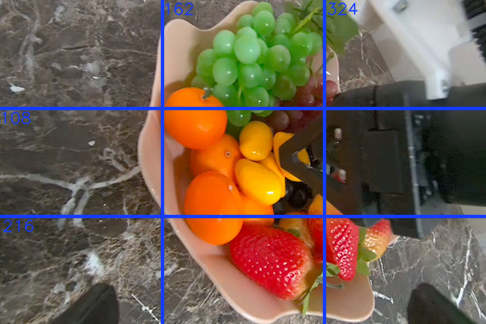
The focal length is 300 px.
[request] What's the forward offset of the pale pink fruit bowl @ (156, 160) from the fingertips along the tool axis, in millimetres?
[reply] 91 mm
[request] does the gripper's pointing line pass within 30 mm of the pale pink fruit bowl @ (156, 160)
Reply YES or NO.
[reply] NO
